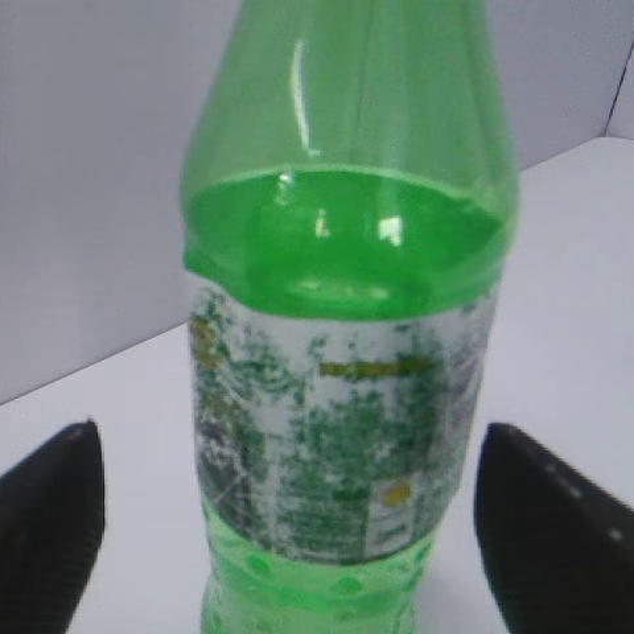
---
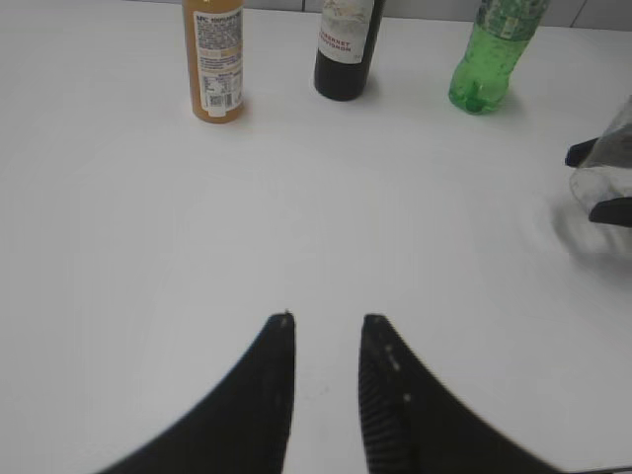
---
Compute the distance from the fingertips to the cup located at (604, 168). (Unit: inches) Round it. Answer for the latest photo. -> 13 inches.
